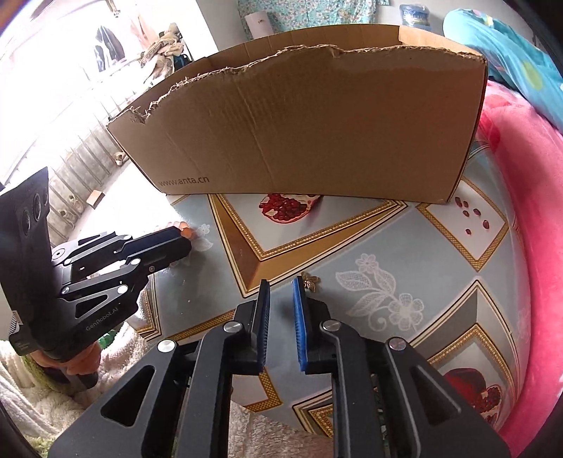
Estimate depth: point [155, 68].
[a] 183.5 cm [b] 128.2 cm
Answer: [b] 128.2 cm
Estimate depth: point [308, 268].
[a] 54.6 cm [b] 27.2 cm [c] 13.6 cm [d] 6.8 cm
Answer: [c] 13.6 cm
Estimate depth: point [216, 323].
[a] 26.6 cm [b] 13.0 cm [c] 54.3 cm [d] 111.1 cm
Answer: [b] 13.0 cm
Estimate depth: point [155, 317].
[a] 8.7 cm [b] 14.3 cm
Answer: [b] 14.3 cm
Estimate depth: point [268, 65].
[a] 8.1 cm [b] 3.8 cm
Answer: [a] 8.1 cm
